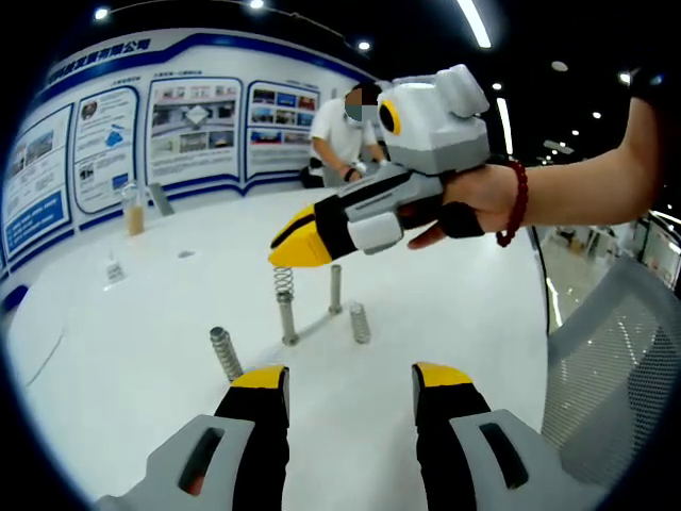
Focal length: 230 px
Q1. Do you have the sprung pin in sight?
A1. yes

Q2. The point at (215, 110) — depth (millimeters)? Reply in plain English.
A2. The point at (215, 110) is at a depth of 1479mm.

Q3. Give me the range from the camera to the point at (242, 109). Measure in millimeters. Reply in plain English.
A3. The distance from the camera to the point at (242, 109) is 1673mm.

